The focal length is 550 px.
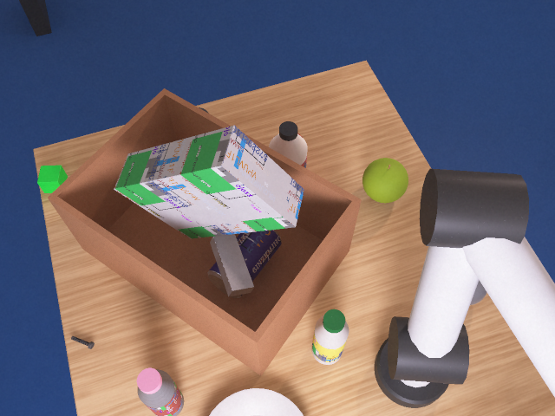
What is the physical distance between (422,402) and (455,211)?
36.7 cm

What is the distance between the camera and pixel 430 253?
0.635 meters

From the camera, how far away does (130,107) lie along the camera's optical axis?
2245mm

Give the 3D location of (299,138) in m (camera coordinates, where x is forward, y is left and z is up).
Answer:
(0.909, -0.036, 0.114)

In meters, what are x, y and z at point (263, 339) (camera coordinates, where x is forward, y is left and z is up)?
(0.724, 0.019, -0.172)

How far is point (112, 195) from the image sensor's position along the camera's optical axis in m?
0.936

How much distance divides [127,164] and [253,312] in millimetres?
307

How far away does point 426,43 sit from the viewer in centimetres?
242.2

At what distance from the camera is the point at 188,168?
0.706 metres

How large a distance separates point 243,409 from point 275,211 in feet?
1.003

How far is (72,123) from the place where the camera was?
7.229ft

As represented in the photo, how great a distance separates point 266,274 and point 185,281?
137 mm

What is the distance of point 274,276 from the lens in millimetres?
930

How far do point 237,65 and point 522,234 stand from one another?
1953 mm

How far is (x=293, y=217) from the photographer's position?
0.772 meters

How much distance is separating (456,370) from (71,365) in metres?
0.570

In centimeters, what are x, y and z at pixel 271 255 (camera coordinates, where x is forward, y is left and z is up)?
(91.3, 0.9, -7.8)

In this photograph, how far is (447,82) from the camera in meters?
2.305
